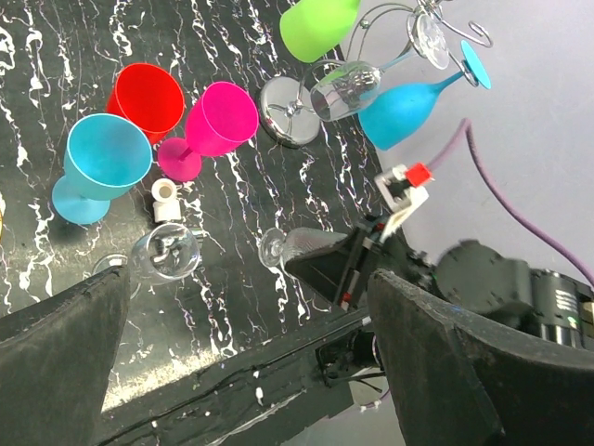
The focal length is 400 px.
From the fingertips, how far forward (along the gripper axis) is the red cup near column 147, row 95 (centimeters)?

35.8 centimeters

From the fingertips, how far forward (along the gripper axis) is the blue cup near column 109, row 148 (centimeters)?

28.2 centimeters

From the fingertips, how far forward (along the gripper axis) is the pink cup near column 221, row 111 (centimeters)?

39.5 centimeters

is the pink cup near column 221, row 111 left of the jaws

yes

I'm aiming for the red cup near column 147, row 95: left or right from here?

left

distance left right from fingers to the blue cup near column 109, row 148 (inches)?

6.5 inches left

